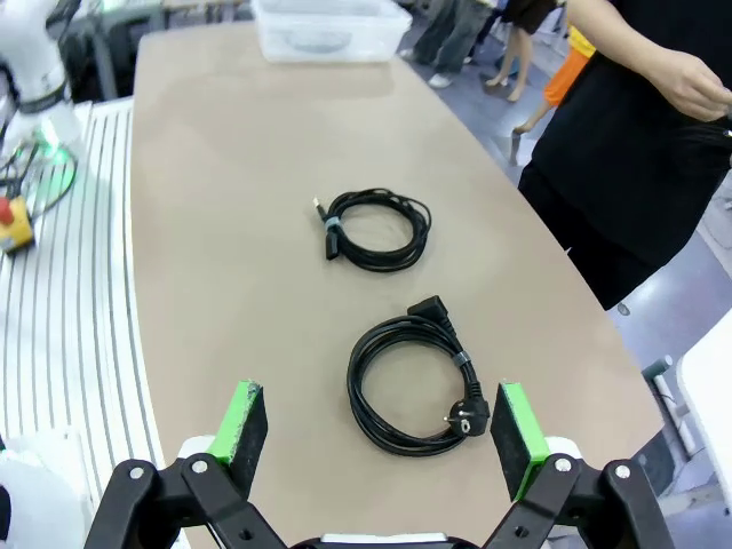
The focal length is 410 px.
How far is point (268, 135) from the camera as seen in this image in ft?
2.04

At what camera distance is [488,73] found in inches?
120.44

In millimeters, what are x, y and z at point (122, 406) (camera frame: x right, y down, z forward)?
(-336, 166, 482)

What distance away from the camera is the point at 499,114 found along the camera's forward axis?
2659 millimetres

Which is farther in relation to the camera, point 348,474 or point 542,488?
point 348,474

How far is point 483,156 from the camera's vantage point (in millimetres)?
699

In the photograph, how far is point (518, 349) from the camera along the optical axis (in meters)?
0.48

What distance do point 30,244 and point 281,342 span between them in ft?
1.87

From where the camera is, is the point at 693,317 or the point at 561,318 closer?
the point at 561,318

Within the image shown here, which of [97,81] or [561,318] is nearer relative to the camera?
[561,318]

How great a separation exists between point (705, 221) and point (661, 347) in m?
1.59

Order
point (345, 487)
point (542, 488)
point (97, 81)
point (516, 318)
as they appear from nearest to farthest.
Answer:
point (542, 488), point (345, 487), point (516, 318), point (97, 81)

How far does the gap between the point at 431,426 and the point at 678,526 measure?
4.928ft

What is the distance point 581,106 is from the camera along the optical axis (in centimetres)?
62.1

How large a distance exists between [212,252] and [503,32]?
4.13 m

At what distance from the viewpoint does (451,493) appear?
0.37 metres

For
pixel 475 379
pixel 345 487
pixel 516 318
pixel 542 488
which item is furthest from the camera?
pixel 516 318

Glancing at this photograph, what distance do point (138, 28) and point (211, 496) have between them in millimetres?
3096

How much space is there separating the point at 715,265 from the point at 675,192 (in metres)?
2.57

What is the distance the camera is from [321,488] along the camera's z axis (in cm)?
35.4

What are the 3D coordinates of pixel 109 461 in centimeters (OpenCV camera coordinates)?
(-34.2, 23.3, 43.7)

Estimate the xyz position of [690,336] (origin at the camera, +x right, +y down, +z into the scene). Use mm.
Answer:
(1760, 282, 1768)

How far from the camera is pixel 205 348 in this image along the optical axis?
410 mm
